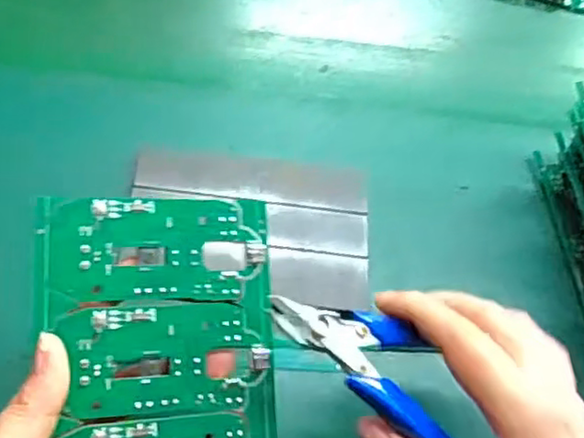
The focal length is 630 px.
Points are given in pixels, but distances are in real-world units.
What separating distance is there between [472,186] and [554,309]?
0.297ft

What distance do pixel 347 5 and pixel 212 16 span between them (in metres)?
0.113

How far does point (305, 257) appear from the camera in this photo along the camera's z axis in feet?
1.281

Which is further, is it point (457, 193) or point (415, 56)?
point (415, 56)

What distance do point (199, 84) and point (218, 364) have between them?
0.231 meters

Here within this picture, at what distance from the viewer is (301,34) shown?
0.500 m

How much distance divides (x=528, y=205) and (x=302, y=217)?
15.5 cm

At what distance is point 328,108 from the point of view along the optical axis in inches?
18.14

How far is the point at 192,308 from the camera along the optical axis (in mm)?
288

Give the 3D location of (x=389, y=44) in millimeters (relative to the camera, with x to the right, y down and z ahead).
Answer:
(75, -139, 507)

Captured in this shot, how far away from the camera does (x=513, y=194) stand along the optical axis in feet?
1.466

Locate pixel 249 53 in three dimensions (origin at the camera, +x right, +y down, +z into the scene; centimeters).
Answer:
(-3.4, -12.8, 48.0)

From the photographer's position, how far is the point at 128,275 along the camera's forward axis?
0.277 meters

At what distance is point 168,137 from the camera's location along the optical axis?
0.426 meters

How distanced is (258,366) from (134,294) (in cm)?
6.7

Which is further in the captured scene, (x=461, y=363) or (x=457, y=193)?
(x=457, y=193)

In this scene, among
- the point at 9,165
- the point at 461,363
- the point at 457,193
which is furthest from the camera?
the point at 457,193

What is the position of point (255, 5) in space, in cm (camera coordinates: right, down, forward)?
(-3.1, -17.4, 50.6)

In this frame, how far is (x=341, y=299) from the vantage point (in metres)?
0.378

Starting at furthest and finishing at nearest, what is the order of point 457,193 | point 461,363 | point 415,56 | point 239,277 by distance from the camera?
point 415,56 → point 457,193 → point 239,277 → point 461,363

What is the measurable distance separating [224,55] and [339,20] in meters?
0.103

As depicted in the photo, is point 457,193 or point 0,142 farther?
point 457,193

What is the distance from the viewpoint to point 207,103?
0.449 m
